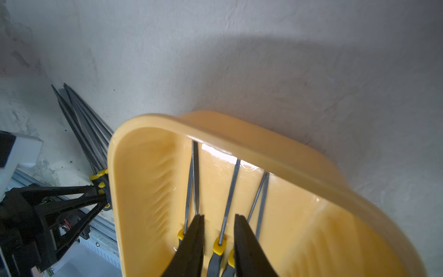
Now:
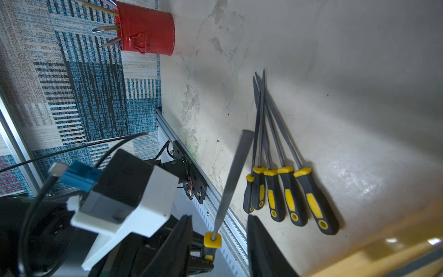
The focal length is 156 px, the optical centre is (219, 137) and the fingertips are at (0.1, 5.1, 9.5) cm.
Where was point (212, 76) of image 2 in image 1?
[33, 94]
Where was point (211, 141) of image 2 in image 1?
[66, 165]
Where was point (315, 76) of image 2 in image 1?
[101, 75]
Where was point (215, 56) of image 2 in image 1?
[25, 71]
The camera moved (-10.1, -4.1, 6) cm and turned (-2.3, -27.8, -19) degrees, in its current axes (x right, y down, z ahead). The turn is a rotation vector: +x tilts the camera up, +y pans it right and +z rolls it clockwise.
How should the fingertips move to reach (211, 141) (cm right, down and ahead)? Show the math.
Match in image 1: (66, 165)
Lens distortion: small
Without the rotation = (66, 165) rotated by (2.3, 27.8, 19) degrees = (172, 125)
Parallax in x = 172 - 211 = -39 px
Pixels from centre = 172 - 219 = -47 px
Depth = (focal length × move right - pixels from centre × move ahead) / parallax = (156 × (-10.1) - (-47) × 6) / (-39) = (-1575.6 - (-282)) / (-39) = -1293.6 / (-39) = 33.2 cm
Right of the camera = (x - centre x) × depth / focal length = (211 - 219) × 33.2 / 156 = -1.7 cm
Down from the camera = (y - centre y) × depth / focal length = (141 - 137) × 33.2 / 156 = 0.9 cm
Offset = (right, down, depth) - fingertips = (-1.7, 0.9, 33.2) - (0.1, 5.1, 9.5) = (-1.8, -4.2, 23.7) cm
Would closing now pinch that exact spot? no
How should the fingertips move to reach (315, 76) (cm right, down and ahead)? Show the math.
Match in image 1: (101, 75)
Lens distortion: small
Without the rotation = (101, 75) rotated by (2.3, 27.8, 19) degrees = (213, 60)
Parallax in x = 213 - 315 = -102 px
Pixels from centre = 213 - 219 = -6 px
Depth = (focal length × move right - pixels from centre × move ahead) / parallax = (156 × (-10.1) - (-6) × 6) / (-102) = (-1575.6 - (-36)) / (-102) = -1539.6 / (-102) = 15.1 cm
Right of the camera ≈ 9.4 cm
Down from the camera ≈ -5.5 cm
Offset = (right, down, depth) - fingertips = (9.4, -5.5, 15.1) - (0.1, 5.1, 9.5) = (9.3, -10.6, 5.6) cm
Would closing now pinch that exact spot? no
